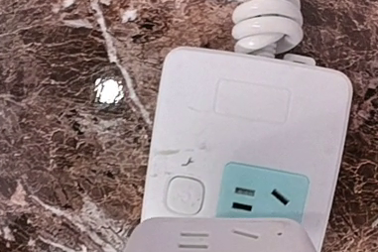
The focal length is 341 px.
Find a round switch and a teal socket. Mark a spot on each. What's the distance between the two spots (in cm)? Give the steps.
Round switch: at (182, 196), depth ≈ 13.9 cm
Teal socket: at (262, 193), depth ≈ 13.4 cm
Difference in the image plane ≈ 3.2 cm
Depth difference = 13.9 - 13.4 = 0.5 cm
Total distance = sqrt(difference in the image plane^2 + depth difference^2) = sqrt(3.2^2 + 0.5^2) = 3.2 cm
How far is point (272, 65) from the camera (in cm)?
12.8
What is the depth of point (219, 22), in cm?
15.8
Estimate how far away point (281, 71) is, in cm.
12.8
